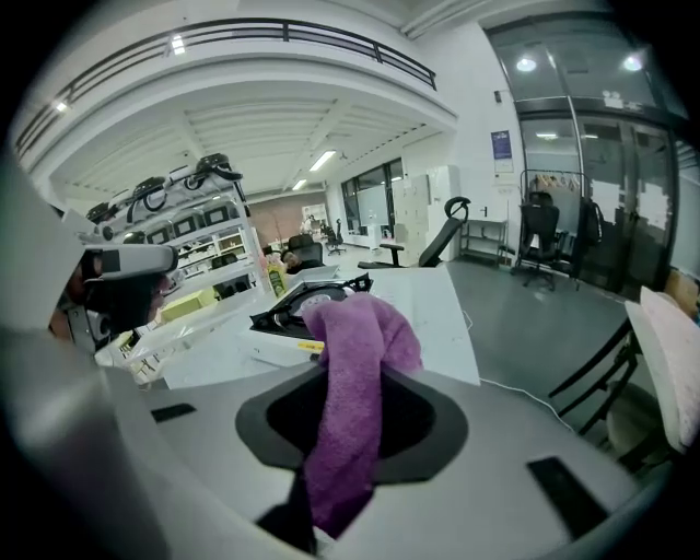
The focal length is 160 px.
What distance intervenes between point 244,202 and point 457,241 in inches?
120.35

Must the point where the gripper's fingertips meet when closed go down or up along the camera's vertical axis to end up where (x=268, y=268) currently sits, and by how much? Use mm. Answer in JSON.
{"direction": "up", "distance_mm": 95}

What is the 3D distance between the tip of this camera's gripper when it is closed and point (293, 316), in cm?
22.2

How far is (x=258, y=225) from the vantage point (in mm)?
5020

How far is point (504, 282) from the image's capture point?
1744 millimetres

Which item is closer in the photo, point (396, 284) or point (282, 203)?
point (396, 284)

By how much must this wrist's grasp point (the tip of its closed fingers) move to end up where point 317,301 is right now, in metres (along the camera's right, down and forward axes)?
(-0.076, -0.008, 0.253)

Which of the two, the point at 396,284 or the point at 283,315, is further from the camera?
the point at 396,284

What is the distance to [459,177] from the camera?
7.662 ft

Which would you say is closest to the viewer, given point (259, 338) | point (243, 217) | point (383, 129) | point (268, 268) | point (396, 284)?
point (259, 338)

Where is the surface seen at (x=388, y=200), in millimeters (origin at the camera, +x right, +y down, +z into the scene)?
(942, -2270, 4333)

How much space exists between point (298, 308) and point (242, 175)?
4.691 ft

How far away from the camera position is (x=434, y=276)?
541mm

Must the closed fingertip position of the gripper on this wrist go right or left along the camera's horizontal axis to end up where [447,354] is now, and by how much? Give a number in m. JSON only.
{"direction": "right", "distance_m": 0.170}

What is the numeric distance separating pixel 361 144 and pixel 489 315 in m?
4.151

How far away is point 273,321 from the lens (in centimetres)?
30.4

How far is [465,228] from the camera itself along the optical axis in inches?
98.86

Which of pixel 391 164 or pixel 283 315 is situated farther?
pixel 391 164

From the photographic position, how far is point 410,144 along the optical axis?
2.833 meters

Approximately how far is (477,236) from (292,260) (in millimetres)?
2923

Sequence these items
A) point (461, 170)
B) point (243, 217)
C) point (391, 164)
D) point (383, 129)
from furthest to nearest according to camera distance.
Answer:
1. point (391, 164)
2. point (383, 129)
3. point (461, 170)
4. point (243, 217)

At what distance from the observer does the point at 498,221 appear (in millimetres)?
1921

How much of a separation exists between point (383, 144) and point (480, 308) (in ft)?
13.527

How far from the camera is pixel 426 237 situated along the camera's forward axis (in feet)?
9.639

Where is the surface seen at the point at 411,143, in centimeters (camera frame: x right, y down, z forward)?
(119.2, -290.9, 279.6)

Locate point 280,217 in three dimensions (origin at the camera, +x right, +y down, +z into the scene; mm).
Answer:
(-2560, -2197, 5161)

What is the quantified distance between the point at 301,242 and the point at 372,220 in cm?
324.8
